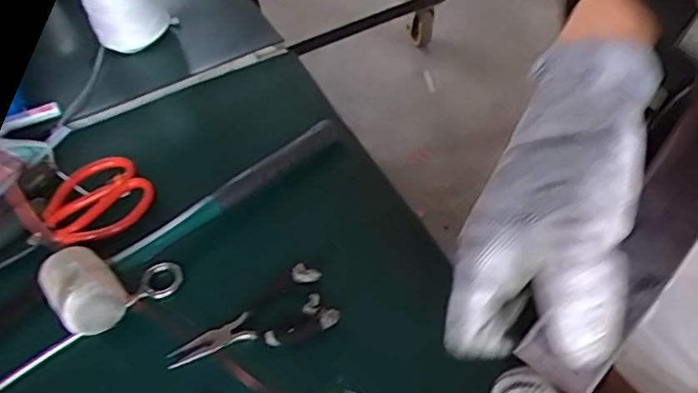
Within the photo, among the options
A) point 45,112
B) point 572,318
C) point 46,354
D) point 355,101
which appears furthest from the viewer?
point 355,101

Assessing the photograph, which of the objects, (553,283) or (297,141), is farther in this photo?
(297,141)

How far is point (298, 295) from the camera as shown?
0.469 meters

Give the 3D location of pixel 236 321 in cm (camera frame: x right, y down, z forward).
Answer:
(-8.6, 9.6, 45.1)

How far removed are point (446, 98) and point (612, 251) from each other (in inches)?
57.71

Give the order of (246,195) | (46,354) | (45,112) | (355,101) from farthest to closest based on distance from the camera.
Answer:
(355,101) > (45,112) > (246,195) > (46,354)

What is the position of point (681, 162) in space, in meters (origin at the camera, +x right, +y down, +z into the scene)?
(0.126, -0.013, 0.222)

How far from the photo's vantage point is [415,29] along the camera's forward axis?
5.705 ft

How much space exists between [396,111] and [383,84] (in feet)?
0.288

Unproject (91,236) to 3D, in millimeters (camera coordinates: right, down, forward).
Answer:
(-223, 34, 508)

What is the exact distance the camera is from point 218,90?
25.24 inches

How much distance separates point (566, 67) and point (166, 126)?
1.617 ft

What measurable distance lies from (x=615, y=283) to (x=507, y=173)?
0.059m

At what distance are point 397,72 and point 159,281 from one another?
1243 mm

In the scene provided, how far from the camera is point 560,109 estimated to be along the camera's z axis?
0.759ft

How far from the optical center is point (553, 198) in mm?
213

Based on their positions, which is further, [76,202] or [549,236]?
[76,202]

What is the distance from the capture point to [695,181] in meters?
0.224

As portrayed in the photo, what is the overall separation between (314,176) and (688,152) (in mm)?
360

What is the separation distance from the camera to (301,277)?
18.57 inches

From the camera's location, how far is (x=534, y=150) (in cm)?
22.8

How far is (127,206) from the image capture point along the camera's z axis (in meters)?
0.535
